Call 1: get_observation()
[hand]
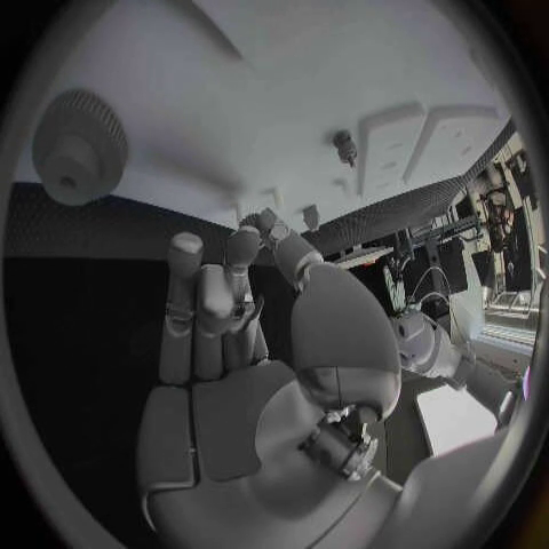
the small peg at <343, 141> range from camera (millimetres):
85
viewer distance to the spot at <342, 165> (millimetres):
118
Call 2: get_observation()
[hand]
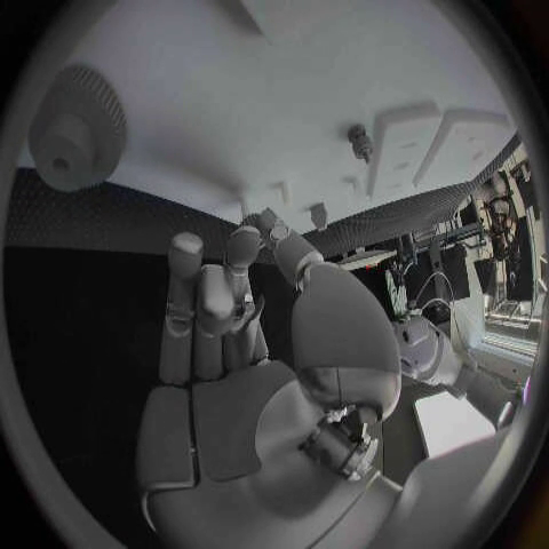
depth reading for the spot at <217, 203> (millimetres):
135
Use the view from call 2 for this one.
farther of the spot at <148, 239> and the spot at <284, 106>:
spot at <148, 239>
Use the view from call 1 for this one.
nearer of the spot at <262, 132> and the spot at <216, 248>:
spot at <262, 132>
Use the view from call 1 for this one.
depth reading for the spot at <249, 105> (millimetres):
61
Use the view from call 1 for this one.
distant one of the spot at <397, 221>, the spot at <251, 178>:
spot at <397, 221>
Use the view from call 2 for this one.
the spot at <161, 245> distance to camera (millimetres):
188
